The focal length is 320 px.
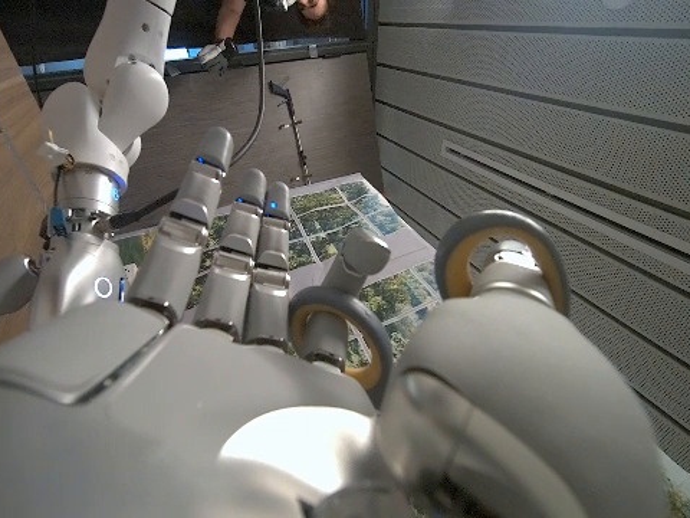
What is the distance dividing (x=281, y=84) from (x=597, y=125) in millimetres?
1538

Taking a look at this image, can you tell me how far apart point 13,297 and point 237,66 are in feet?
6.148

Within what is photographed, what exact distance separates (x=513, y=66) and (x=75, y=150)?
1.536 metres

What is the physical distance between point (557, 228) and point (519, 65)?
60.7 centimetres

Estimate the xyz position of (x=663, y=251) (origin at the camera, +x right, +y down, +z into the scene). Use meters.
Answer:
(0.975, -0.020, 1.079)

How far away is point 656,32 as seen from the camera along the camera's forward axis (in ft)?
3.242

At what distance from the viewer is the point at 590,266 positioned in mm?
1280

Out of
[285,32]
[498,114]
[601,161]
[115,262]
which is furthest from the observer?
[285,32]

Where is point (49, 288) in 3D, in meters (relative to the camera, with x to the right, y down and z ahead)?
(-0.267, 0.025, 0.265)

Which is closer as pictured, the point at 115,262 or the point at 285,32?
the point at 115,262

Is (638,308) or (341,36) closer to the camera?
(638,308)

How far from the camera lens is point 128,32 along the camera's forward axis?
1.202 ft

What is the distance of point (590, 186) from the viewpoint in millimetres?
1218

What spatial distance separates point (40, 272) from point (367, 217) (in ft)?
2.758

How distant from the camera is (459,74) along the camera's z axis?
1604mm

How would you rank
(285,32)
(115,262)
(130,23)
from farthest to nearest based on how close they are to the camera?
(285,32)
(130,23)
(115,262)

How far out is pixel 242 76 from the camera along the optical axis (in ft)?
5.945

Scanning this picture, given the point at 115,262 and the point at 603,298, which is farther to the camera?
the point at 603,298

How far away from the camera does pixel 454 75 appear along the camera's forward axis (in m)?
1.626

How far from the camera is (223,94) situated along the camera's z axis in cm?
178.3

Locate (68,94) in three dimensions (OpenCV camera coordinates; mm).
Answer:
(-306, -168, 333)

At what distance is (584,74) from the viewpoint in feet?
3.800

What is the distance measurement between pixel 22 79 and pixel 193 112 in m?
1.227
